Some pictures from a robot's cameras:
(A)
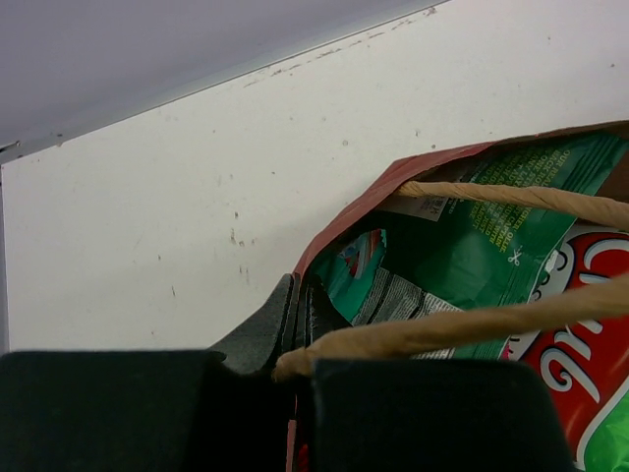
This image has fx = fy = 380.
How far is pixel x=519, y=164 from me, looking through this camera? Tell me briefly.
20.1 cm, roughly.
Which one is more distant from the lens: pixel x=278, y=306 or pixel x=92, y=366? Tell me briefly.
Pixel x=278, y=306.
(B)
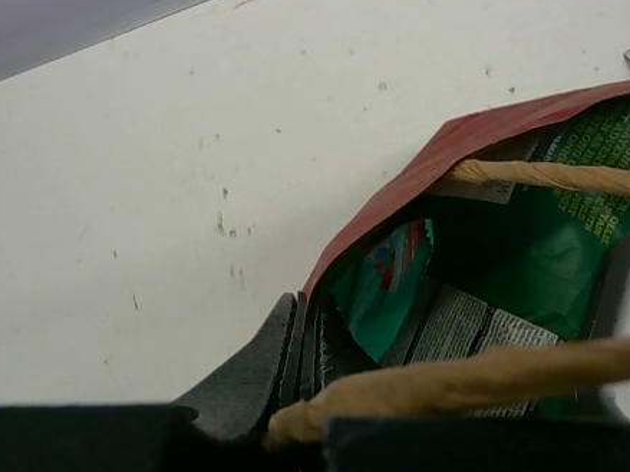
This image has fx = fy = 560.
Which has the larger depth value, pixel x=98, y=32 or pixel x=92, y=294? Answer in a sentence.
That's pixel x=98, y=32.
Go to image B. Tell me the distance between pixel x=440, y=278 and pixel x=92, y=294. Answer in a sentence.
I get 34.8 cm.
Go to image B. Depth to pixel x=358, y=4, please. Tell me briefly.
50.9 cm.
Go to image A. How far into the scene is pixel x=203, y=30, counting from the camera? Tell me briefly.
About 49.5 cm.
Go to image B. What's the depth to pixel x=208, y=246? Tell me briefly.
46.5 cm.
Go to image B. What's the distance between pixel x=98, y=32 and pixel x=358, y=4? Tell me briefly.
Somewhere around 25.6 cm.
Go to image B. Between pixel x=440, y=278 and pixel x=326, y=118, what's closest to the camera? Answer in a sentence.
It's pixel x=440, y=278.
